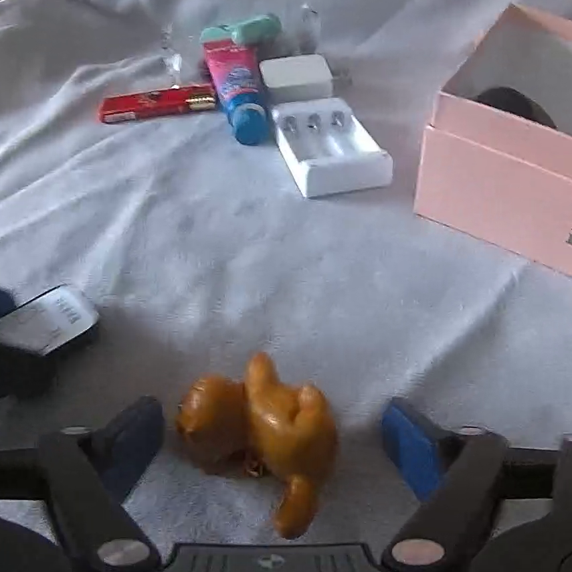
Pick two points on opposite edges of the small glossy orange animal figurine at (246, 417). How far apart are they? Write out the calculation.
True span ~ 4.6 cm
Endpoints: (200, 378), (322, 482)
Span in the image = sqrt((322 - 200)**2 + (482 - 378)**2) = 160 px
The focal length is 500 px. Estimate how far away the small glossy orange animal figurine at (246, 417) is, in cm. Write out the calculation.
Distance = focal length * true span / span in the image = 500 * 4.6 / 160 = 14.4 cm
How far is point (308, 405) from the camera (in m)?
0.14
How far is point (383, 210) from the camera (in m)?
0.24
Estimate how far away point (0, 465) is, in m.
0.08
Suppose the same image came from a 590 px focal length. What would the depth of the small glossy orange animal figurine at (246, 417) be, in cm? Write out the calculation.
Distance = focal length * true span / span in the image = 590 * 4.6 / 160 = 17.0 cm
